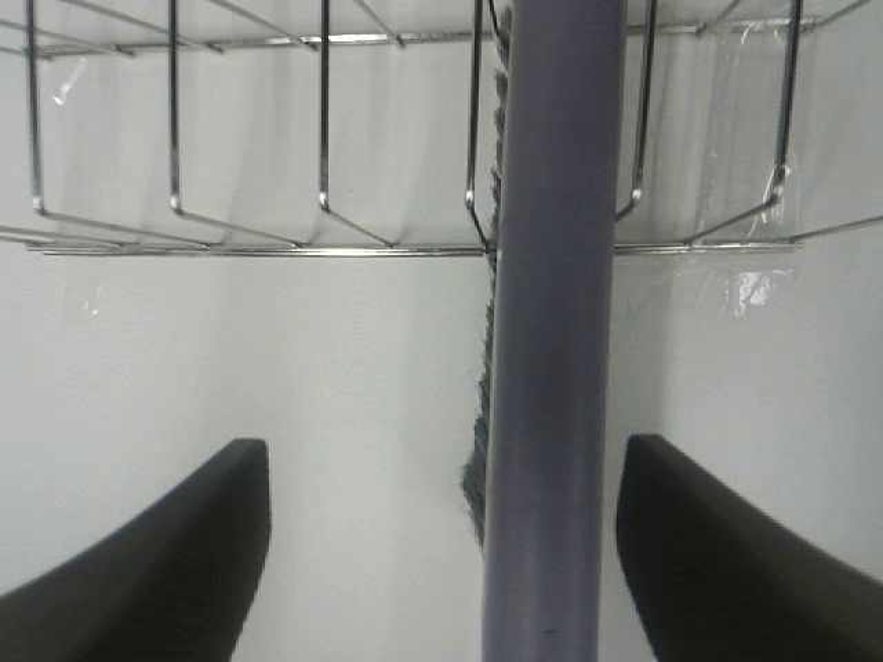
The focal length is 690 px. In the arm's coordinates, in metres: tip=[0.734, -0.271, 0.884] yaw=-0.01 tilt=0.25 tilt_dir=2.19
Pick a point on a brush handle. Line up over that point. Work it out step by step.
Brush handle: pixel (569, 42)
Where the gripper would land: (492, 322)
Gap right in the image ≈ 0.022 m
Gap up in the image ≈ 0.090 m
Image right, in the arm's axes = (cos(yaw), sin(yaw)) = (cos(-0.01), sin(-0.01)) = (1.000, -0.010)
Image up, in the arm's axes = (-sin(yaw), cos(yaw)) = (0.010, 1.000)
Move = gap right × image right + gap up × image up = 0.022 × (1.000, -0.010) + 0.090 × (0.010, 1.000) = (0.023, 0.090) m
Goal = tip + move = (0.734, -0.271) + (0.023, 0.090) = (0.757, -0.181) m
Distance to move = √(0.023² + 0.090²) = 0.093 m
Lined up to begin with (within 0.02 m)? 0.093 ≥ 0.02, so no
